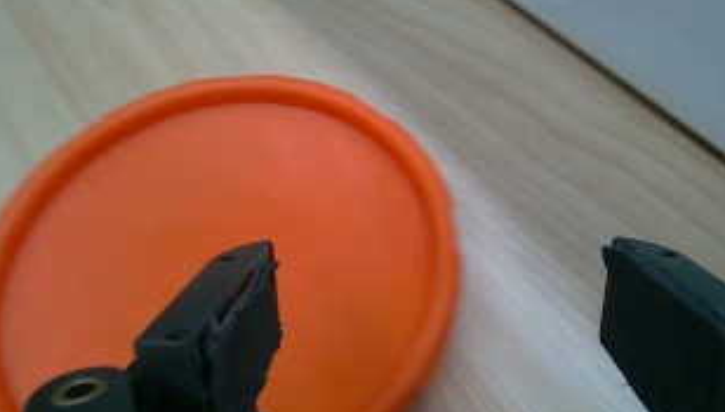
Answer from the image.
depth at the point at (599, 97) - 208 mm
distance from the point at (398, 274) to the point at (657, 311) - 97 mm
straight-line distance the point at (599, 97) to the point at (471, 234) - 86 mm
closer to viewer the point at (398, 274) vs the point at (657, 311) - the point at (657, 311)
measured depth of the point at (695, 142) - 191 mm
